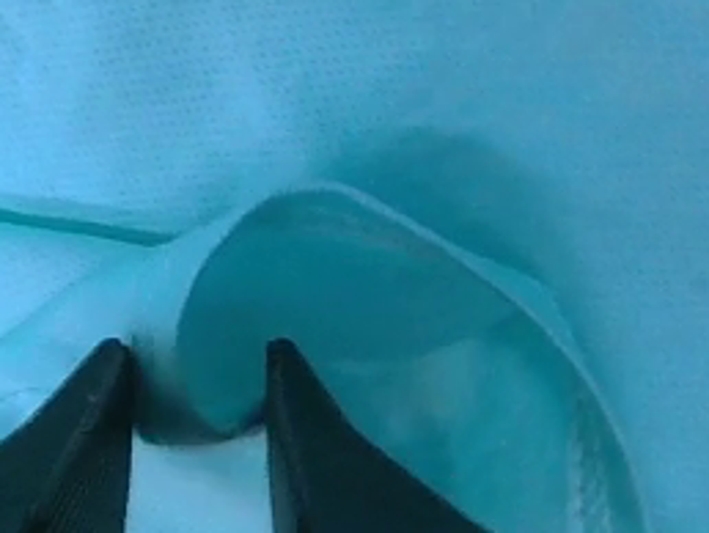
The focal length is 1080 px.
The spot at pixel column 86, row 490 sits 107 millimetres from the camera.
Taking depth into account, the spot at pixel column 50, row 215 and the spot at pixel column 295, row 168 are 43 millimetres apart.
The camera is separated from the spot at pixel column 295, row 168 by 160 millimetres.
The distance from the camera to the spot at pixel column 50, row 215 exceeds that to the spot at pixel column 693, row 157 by 24 millimetres.
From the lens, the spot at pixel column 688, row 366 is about 161 millimetres away.
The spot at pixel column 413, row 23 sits 148 millimetres from the camera.
